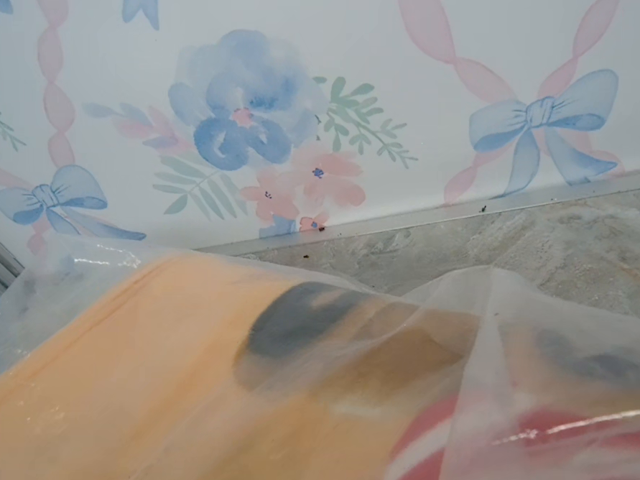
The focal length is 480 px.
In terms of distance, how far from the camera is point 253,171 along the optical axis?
568 mm

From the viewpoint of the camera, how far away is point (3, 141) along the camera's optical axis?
0.560 metres

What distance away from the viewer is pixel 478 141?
0.531m

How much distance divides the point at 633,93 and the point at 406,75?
22.7 centimetres

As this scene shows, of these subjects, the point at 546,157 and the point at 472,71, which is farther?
the point at 546,157

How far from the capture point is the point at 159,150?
0.557 m

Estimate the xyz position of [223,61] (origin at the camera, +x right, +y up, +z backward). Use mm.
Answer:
(-91, 156, -492)

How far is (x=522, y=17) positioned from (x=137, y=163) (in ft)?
1.369

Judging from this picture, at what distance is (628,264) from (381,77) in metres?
0.290

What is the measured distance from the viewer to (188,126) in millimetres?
539

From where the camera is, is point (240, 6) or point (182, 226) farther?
point (182, 226)

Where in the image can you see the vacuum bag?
(626,351)

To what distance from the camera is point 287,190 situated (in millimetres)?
580

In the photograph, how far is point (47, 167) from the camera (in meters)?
0.580

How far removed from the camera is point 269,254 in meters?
0.583

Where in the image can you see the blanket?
[104, 471]

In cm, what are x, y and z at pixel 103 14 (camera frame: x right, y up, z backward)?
(-19.2, 18.4, -46.9)

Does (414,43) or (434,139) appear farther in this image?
(434,139)

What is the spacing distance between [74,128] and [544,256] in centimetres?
50.6
